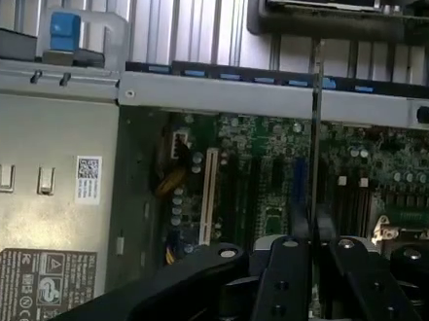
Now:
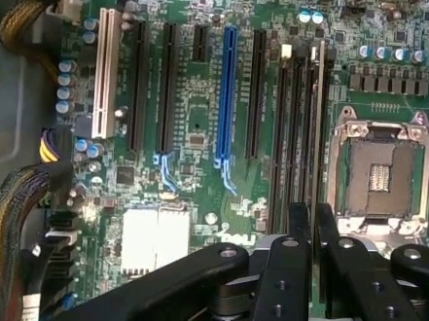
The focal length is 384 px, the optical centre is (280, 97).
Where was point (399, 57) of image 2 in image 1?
[422, 181]
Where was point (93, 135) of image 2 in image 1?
[200, 243]
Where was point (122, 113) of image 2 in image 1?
[220, 226]
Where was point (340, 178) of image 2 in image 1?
hidden
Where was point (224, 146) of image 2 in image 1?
hidden
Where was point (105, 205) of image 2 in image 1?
hidden
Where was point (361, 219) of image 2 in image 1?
hidden
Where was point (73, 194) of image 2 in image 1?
hidden
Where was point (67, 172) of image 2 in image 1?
hidden
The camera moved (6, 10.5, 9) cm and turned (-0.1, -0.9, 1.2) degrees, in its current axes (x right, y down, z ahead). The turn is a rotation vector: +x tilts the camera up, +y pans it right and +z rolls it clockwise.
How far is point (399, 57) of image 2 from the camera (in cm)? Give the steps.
Same point in image 1: (422, 181)
Lens distortion: small
With the camera's turn undone = (422, 181) rotated by (0.1, 0.9, -1.2) degrees = (431, 178)
Disparity in y = 178 - 57 = 121 px
Pixels from centre = 178 - 97 = 81 px
Depth = (focal length × move down - pixels from centre × move ahead) / disparity = (384 × 10.5 - 81 × 9) / 121 = (4032 - 729) / 121 = 3303 / 121 = 27.3 cm
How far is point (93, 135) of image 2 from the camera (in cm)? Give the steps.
Same point in image 1: (200, 243)
Lens distortion: small
With the camera's turn undone = (200, 243) rotated by (0.1, 0.9, -1.2) degrees = (209, 243)
Disparity in x = 209 - 93 = 116 px
Pixels from centre = 209 - 280 = -71 px
Depth = (focal length × move right - pixels from centre × move ahead) / disparity = (384 × 6 - (-71) × 9) / 116 = (2304 - (-639)) / 116 = 2943 / 116 = 25.4 cm
